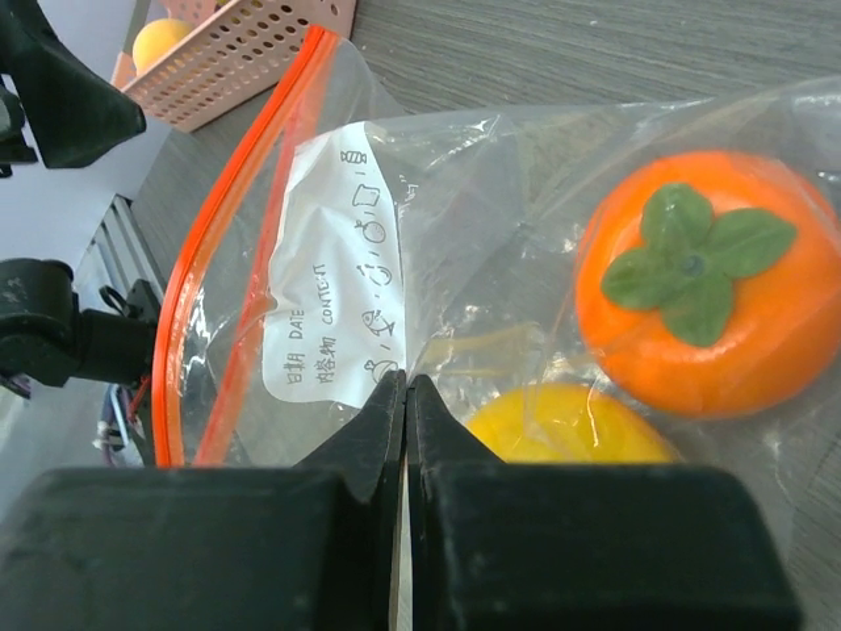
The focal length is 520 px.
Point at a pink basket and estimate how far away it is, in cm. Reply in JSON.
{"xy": [241, 51], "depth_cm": 43.1}
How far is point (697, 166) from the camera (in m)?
0.169
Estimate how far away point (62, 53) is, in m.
0.251
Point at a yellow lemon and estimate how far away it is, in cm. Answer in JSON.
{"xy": [159, 36], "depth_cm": 49.4}
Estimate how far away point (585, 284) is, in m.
0.184
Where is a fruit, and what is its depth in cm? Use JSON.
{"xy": [731, 345], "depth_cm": 15.4}
